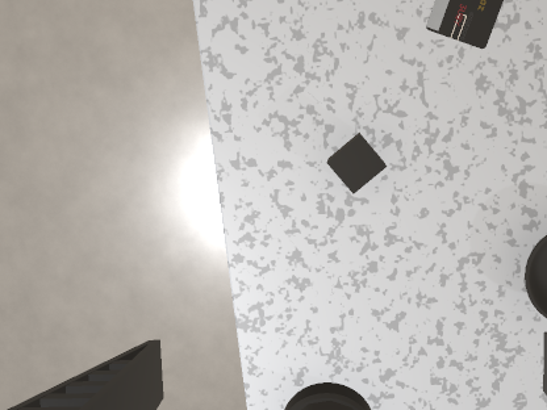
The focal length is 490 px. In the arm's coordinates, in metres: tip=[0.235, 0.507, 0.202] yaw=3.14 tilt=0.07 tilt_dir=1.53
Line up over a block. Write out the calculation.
Block: at (356, 163)
Where the gripper would land: (347, 180)
Offset right in the picture ≈ 0.008 m
Offset up in the picture ≈ 0.014 m
Picture right, in the arm's axes = (cos(yaw), sin(yaw)) = (cos(3.14), sin(3.14)) = (-1.000, 0.002)
Picture up, in the arm's axes = (-sin(yaw), cos(yaw)) = (-0.002, -1.000)
Move = offset right × picture right + offset up × picture up = 0.008 × (-1.000, 0.002) + 0.014 × (-0.002, -1.000) = (-0.008, -0.014) m
New position = tip + move = (0.235, 0.507) + (-0.008, -0.014) = (0.227, 0.493) m
Length of the move = √((-0.008)² + (-0.014)²) = 0.016 m
Already lined up (within 0.02 m)? 0.016 < 0.02, so yes
